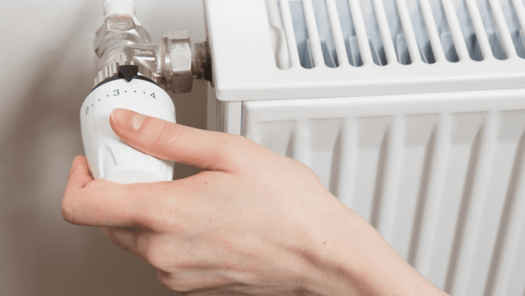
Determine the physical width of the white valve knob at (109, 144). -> Looks like 47 mm.
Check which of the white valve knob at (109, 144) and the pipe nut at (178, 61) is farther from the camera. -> the pipe nut
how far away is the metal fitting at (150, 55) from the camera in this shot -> I'd estimate 288 mm.
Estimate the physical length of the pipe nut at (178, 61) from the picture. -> Approximately 32 mm.
